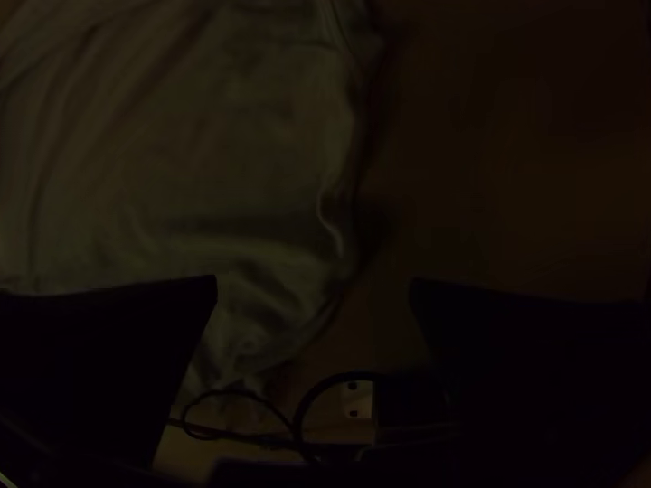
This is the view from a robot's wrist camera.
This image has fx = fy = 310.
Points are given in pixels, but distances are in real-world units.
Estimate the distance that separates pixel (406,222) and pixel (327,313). 8.5 cm
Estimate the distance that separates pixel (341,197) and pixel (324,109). 5.4 cm
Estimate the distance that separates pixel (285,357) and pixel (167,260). 12.1 cm
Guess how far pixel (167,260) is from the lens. 22.3 cm
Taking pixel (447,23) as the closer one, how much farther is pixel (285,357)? 9.9 cm
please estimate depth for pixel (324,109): 17.0 cm
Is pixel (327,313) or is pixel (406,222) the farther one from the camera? pixel (327,313)
